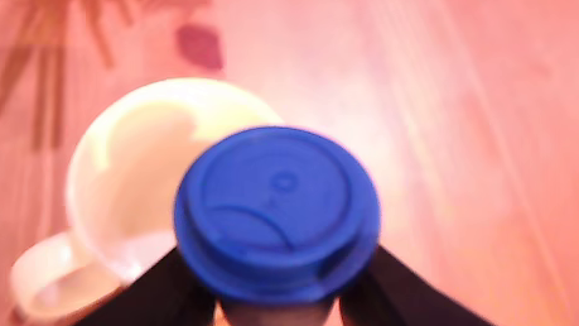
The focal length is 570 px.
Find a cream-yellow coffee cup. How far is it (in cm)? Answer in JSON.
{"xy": [134, 156], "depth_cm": 23.4}
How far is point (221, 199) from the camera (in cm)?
9.4
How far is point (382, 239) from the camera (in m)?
0.276
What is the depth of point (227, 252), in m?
0.087
